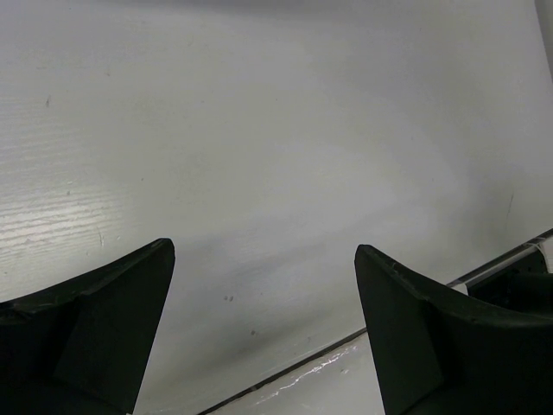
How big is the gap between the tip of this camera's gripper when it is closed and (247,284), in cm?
16.9

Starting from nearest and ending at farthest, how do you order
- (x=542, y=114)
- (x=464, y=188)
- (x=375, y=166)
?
1. (x=375, y=166)
2. (x=464, y=188)
3. (x=542, y=114)

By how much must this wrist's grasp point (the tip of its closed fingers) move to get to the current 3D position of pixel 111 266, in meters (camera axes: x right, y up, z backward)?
(-0.047, -0.001, 0.042)

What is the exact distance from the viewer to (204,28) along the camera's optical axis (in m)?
0.315

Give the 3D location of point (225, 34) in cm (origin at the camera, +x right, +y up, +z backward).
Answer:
(-5.0, 17.0, -32.5)

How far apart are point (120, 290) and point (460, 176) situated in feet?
1.599

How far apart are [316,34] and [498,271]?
405 mm

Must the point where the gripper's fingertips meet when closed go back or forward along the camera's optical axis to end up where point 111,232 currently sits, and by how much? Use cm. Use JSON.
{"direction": "forward", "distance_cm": 11.3}

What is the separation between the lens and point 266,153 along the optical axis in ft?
1.092

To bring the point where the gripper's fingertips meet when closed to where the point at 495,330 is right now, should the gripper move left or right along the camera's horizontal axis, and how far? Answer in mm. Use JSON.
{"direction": "right", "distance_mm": 41}

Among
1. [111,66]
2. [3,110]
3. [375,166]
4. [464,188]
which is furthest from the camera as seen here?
[464,188]

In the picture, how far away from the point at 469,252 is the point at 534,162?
246 millimetres

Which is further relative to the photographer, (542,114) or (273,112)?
(542,114)

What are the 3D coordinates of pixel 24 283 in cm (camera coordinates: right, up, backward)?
(-17.5, -5.0, -23.3)

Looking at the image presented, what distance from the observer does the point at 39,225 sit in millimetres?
241

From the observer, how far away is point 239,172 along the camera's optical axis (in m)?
0.318

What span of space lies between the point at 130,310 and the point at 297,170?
26.0 cm

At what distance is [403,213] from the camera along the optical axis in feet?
1.353

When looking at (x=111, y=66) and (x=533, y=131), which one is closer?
(x=111, y=66)

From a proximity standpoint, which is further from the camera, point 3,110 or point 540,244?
point 540,244

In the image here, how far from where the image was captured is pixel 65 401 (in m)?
0.078

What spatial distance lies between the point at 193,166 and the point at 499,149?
48.4 cm

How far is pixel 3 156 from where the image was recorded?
0.235 meters

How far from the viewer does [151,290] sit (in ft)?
0.412

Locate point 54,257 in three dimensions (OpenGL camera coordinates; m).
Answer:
(-0.160, -0.034, -0.243)

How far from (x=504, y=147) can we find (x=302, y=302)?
0.433 meters

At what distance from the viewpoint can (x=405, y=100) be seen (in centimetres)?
43.5
